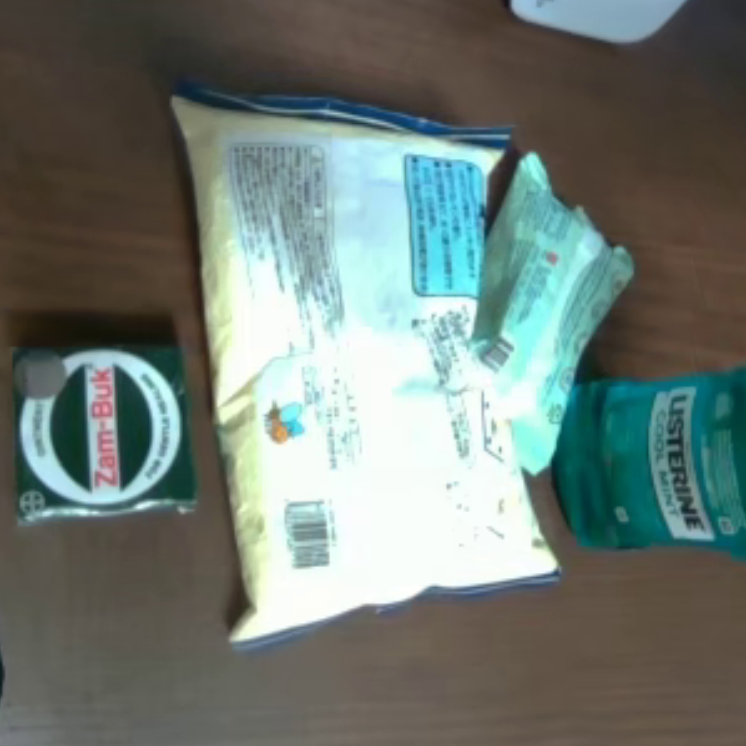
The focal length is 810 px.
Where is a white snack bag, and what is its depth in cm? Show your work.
Position in the image: (368, 452)
Edge pixels: (339, 103), (395, 601)
Apparent span = √((395 - 339)² + (601 - 103)²) = 501 px
Actual span ≈ 19.3 cm
Distance = focal length × actual span / apparent span = 810 × 19.3 / 501 = 31.2 cm
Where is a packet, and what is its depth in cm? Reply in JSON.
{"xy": [557, 273], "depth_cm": 36.0}
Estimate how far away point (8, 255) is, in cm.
31.3
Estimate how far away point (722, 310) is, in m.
0.433
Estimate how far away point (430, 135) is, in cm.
31.8
